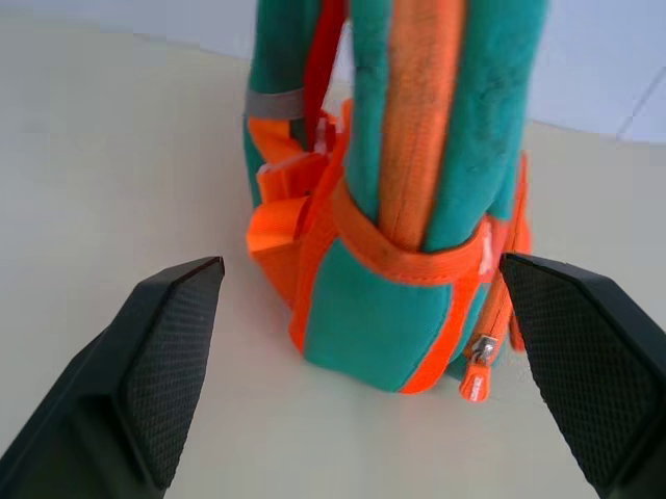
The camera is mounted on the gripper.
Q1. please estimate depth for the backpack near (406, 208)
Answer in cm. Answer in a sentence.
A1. I'd estimate 11.4 cm.

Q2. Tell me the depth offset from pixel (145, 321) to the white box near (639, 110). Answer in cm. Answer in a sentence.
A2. This photo doesn't show any white box.

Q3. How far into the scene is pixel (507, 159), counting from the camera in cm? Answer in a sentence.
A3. It's roughly 11.1 cm from the lens.

